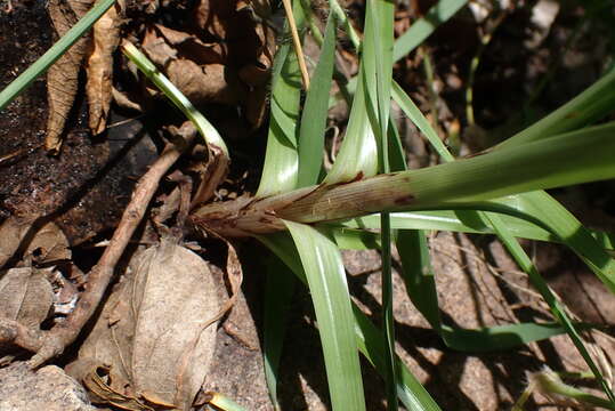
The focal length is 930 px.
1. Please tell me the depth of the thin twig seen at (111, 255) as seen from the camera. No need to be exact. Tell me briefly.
I'd estimate 28cm.
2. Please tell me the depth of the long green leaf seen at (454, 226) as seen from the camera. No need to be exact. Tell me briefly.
I'd estimate 26cm.
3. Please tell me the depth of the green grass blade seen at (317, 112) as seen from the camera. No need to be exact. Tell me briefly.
I'd estimate 26cm.
